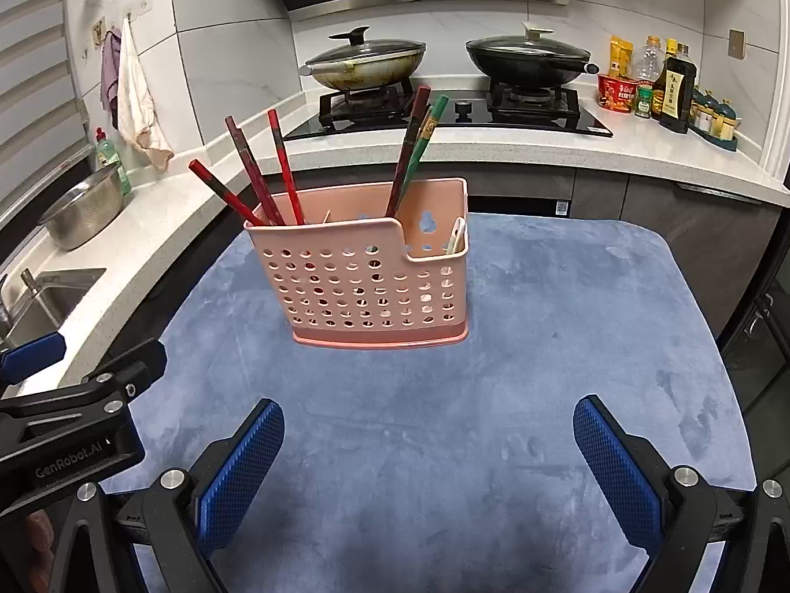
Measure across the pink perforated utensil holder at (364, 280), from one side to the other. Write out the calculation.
True size ≈ 16.0 cm
Opposite edges: (354, 184), (364, 348)
Size in pixels = √((364 - 354)² + (348 - 184)²) = 164 px
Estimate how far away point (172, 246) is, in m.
0.473
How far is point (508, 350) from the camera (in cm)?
34.4
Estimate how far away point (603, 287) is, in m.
0.395
